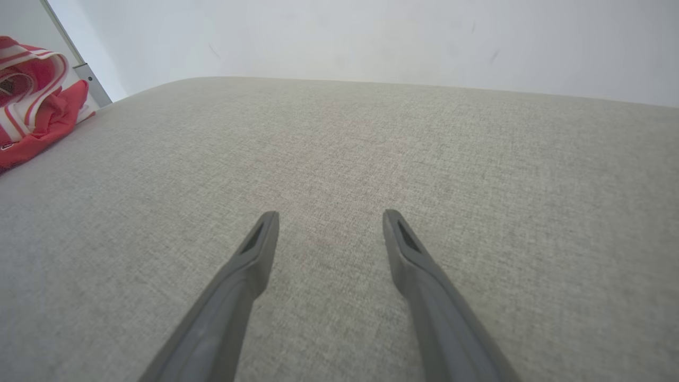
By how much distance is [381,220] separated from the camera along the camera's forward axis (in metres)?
0.118

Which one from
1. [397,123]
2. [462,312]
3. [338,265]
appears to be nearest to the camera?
[462,312]

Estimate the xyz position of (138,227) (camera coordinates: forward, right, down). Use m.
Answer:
(0.139, -0.111, 0.009)

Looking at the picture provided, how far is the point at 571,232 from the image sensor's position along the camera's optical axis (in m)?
0.100

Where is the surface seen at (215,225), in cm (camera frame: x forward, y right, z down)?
(13.0, -6.4, 0.7)

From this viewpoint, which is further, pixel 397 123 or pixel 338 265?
pixel 397 123

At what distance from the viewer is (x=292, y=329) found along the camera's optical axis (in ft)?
0.292

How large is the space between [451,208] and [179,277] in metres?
0.125

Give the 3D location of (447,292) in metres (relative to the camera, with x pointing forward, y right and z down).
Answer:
(0.071, 0.030, 0.022)

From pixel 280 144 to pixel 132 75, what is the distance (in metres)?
1.001

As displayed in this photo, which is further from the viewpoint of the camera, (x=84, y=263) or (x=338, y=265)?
(x=84, y=263)

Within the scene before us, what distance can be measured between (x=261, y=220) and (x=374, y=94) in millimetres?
199

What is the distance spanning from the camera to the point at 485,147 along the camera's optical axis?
151mm

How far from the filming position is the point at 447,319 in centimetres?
6.5

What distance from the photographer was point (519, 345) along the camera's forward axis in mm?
75

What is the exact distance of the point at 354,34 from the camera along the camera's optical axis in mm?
429

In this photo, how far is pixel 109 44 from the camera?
79.5 cm

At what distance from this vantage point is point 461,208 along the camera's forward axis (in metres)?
0.116

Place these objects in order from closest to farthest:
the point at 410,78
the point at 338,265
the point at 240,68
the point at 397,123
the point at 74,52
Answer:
the point at 338,265, the point at 397,123, the point at 410,78, the point at 240,68, the point at 74,52

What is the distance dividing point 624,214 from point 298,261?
138 mm

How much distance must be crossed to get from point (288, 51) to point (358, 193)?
1.626 ft

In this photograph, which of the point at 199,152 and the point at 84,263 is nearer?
the point at 84,263

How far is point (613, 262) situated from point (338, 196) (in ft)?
0.367
